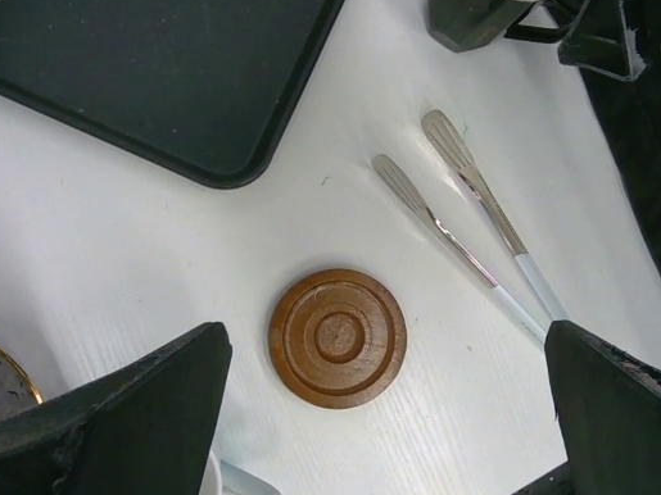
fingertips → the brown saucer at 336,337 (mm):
293
